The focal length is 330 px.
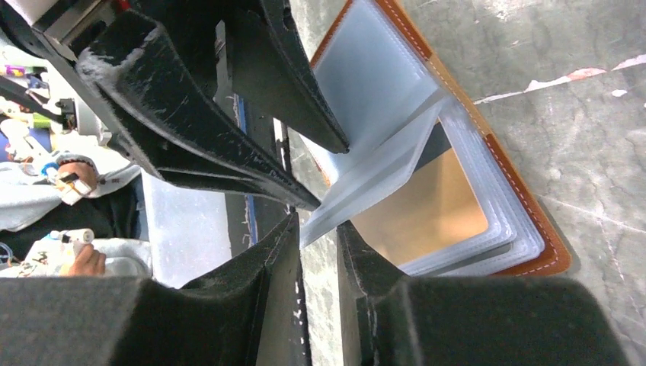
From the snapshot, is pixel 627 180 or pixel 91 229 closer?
pixel 627 180

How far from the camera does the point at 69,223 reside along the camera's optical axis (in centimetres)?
96.3

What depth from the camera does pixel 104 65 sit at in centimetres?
8.0

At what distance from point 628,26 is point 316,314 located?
23.0 cm

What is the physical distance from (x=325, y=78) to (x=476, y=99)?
8.5cm

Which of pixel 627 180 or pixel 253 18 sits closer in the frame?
pixel 627 180

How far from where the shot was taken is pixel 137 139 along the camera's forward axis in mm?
115

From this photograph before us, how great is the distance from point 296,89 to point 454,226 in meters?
0.093

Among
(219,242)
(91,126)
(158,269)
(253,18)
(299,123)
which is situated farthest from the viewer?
(91,126)

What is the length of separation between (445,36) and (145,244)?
1060 millimetres

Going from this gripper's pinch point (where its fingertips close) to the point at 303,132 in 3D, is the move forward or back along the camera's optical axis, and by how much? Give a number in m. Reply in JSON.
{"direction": "forward", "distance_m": 0.038}

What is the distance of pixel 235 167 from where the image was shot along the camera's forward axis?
132 millimetres

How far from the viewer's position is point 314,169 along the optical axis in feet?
0.766

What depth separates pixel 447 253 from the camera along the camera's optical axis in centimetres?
14.0

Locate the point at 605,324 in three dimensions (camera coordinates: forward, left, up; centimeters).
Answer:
(3.0, -2.6, -1.3)

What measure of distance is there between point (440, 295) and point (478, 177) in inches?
4.37

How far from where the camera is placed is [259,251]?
100 mm

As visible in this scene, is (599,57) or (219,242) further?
(219,242)

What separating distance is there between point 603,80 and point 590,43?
0.044ft

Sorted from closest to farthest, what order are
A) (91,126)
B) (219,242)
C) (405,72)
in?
1. (405,72)
2. (219,242)
3. (91,126)

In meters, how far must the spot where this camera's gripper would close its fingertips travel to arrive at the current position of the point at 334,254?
0.081

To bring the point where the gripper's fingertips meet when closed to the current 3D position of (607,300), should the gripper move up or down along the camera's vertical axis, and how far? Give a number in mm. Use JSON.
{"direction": "down", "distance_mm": 22}

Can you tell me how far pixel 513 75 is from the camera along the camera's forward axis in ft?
0.424

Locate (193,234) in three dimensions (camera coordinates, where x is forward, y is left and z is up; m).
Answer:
(0.448, 0.185, -0.072)

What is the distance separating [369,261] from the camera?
9.1cm

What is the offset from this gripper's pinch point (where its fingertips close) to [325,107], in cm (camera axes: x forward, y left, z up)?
(1.7, -0.4, 5.6)

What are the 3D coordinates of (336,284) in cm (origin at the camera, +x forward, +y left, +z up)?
(22.5, -0.5, -7.0)
